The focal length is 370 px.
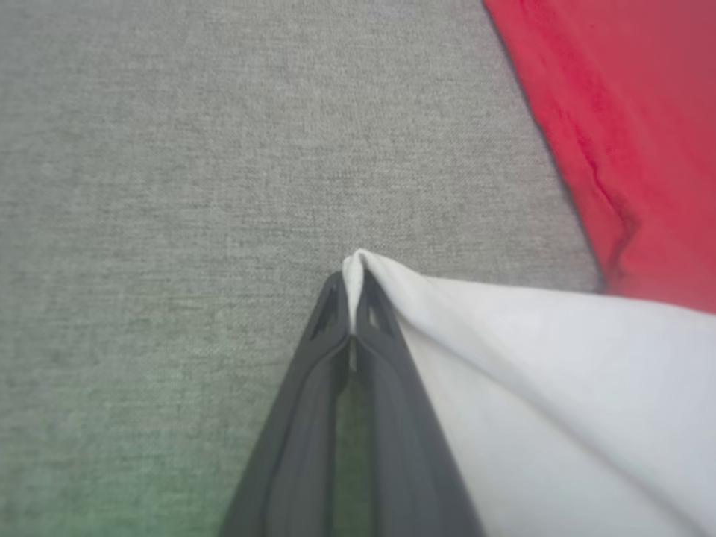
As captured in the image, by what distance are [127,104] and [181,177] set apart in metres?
0.036

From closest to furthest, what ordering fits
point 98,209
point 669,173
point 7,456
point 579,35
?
point 7,456, point 98,209, point 669,173, point 579,35

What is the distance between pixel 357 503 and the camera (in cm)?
8.3

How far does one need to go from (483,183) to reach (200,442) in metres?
0.108

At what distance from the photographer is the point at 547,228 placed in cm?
11.3

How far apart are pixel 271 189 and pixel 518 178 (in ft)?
0.261

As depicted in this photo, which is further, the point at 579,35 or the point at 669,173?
the point at 579,35

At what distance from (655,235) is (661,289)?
0.060 feet

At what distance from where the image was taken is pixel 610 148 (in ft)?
0.409

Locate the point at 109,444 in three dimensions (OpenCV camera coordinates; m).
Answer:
(-0.058, 0.041, 0.085)

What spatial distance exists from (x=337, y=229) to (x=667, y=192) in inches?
4.52

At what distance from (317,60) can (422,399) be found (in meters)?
0.121

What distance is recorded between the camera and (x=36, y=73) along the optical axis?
0.391 feet

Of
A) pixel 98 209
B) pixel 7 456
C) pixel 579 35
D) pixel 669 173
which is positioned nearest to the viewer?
pixel 7 456

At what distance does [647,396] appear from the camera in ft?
0.317

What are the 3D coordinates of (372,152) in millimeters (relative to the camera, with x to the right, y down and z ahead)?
(4, -38, 117)

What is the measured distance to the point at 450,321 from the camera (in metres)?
0.093

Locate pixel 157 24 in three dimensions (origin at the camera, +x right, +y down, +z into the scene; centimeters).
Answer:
(-7.5, -9.1, 13.2)

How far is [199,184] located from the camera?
108 mm

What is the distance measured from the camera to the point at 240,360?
9.3cm

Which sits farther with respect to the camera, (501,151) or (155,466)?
(501,151)

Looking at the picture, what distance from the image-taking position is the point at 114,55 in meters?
0.124

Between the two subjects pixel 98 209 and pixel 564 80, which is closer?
pixel 98 209
